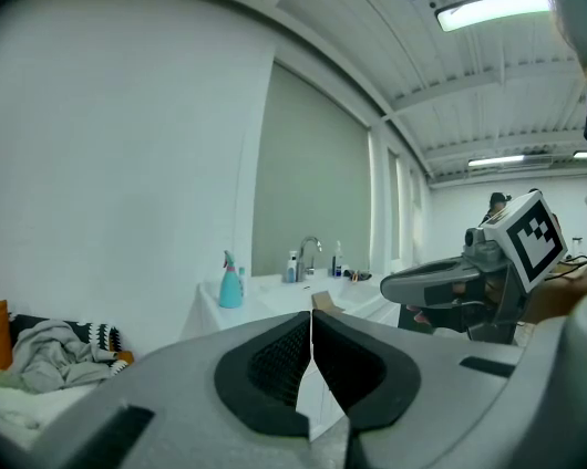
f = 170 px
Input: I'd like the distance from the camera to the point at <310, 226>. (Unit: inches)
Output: 51.7 inches from the camera.
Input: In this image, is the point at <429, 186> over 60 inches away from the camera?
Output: Yes.
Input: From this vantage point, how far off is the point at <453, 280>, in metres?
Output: The camera is 0.114 metres from the point at <453, 280>.
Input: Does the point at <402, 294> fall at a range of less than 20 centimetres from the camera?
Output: Yes.
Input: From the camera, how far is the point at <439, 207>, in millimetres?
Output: 3648 millimetres.
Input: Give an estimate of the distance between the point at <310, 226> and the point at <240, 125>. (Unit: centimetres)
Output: approx 85.3 centimetres
